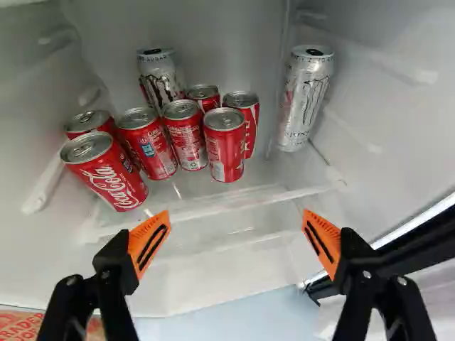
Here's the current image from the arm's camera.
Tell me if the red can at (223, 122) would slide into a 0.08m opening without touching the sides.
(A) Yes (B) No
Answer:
(A) Yes
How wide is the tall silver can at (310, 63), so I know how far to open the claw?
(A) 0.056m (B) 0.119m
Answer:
(A) 0.056m
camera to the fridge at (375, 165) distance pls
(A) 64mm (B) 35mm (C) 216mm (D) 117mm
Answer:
(C) 216mm
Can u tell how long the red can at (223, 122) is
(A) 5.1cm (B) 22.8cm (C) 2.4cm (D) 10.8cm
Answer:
(D) 10.8cm
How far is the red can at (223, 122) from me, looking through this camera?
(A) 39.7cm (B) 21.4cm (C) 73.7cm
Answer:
(B) 21.4cm
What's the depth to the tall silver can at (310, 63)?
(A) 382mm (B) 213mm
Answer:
(B) 213mm
